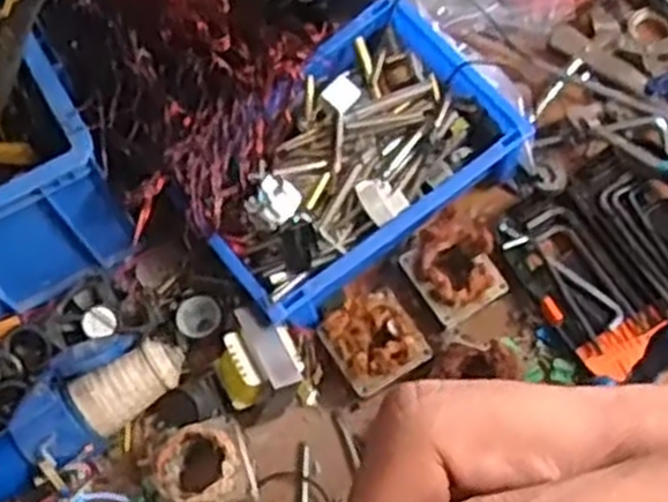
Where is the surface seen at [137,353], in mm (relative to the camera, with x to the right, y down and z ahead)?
(-174, 94, 838)

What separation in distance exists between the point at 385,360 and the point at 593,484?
69.4 cm

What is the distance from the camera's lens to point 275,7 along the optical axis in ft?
3.09

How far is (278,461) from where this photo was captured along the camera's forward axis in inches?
33.57

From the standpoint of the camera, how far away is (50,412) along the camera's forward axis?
82.2 cm

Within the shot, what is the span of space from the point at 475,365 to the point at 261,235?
9.46 inches

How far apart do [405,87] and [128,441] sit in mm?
438

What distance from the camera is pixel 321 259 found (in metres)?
0.84

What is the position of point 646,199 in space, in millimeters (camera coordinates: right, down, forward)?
(330, -54, 930)

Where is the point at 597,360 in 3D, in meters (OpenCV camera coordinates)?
(0.249, 0.104, 0.833)

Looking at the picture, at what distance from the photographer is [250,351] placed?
829 mm

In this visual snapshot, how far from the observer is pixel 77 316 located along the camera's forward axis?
2.917ft

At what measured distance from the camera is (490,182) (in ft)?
3.15

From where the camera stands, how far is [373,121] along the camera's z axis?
35.34 inches

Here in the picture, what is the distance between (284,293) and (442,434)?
68.5 centimetres

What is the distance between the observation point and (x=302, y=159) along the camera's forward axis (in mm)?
896

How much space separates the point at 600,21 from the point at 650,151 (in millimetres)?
187

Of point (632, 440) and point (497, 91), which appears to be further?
point (497, 91)

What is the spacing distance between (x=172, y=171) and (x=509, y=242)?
1.093 feet
